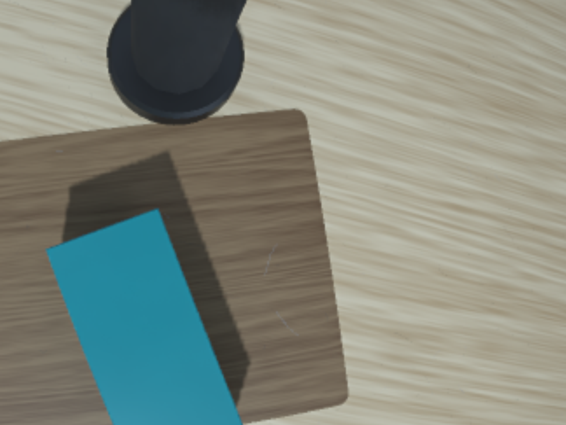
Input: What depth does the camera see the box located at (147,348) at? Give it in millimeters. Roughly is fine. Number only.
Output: 326
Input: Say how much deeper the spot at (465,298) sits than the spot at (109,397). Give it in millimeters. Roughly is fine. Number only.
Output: 128
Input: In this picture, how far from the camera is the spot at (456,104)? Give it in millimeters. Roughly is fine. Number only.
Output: 463
